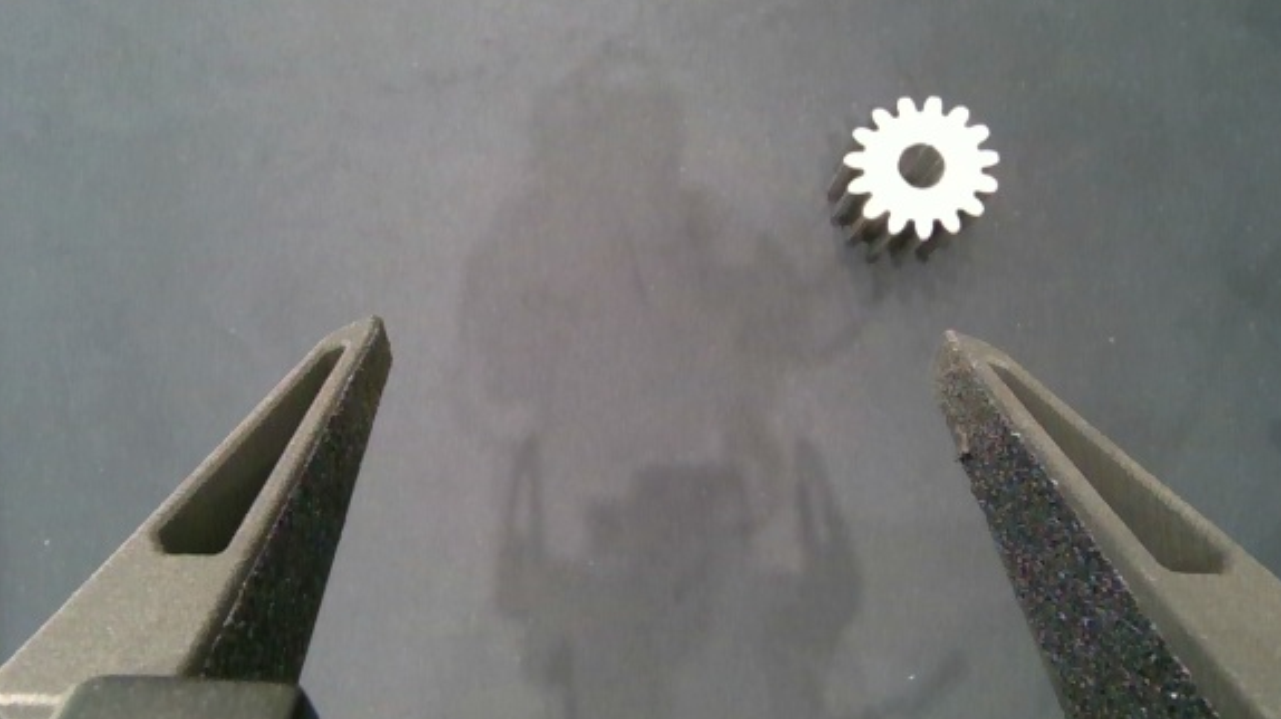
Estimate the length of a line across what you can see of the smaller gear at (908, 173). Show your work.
Real size ≈ 4.7 cm
Endpoints: (858, 128), (960, 220)
Size in the image = √((960 − 858)² + (220 − 128)²) = 137 px
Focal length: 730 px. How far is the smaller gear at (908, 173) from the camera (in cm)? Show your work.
Depth = focal length × real size / size in the image = 730 × 4.7 / 137 = 25.0 cm
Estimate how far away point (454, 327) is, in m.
0.286
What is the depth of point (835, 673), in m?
0.259
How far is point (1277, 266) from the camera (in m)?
0.259
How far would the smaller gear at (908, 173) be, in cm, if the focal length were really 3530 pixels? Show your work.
Depth = focal length × real size / size in the image = 3530 × 4.7 / 137 = 121.1 cm
